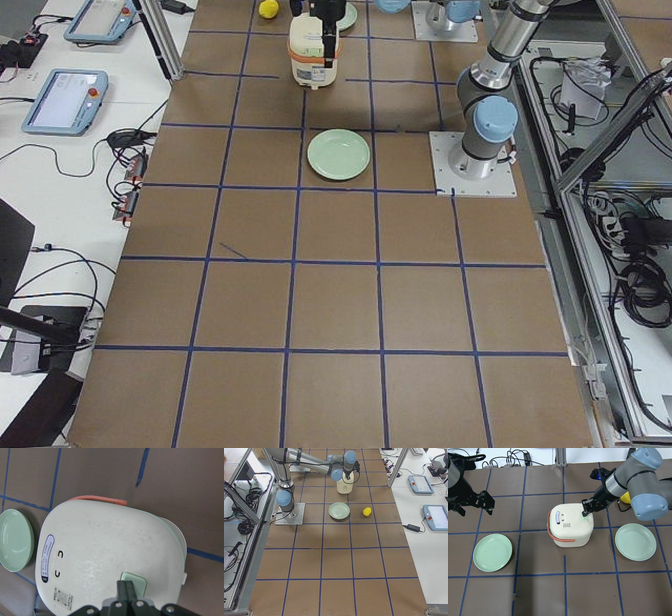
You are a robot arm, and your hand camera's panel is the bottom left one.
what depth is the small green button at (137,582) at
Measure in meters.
The depth is 0.150 m.
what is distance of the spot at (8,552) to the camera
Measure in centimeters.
That's 55.5 cm.
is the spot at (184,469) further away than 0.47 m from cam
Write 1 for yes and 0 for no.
0
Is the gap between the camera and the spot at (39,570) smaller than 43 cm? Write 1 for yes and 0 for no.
1
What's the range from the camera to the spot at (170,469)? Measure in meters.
It's about 0.307 m away.
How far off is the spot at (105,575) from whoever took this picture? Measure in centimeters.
It's roughly 16.5 cm from the lens.
